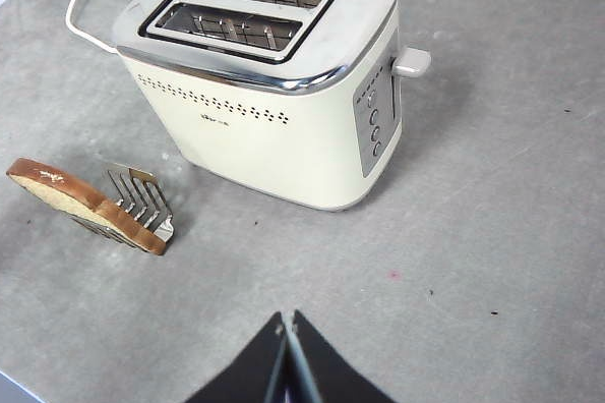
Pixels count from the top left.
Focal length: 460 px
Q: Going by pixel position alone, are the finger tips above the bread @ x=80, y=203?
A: no
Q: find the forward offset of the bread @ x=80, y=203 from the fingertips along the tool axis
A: 26 centimeters
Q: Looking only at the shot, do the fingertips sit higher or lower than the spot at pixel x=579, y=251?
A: lower
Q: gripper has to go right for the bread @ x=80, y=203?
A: no
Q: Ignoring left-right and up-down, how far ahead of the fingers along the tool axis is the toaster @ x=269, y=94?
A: 25 centimeters
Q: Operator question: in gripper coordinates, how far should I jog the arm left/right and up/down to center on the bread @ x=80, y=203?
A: left by 17 centimeters / down by 4 centimeters
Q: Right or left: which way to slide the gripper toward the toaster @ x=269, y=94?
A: left
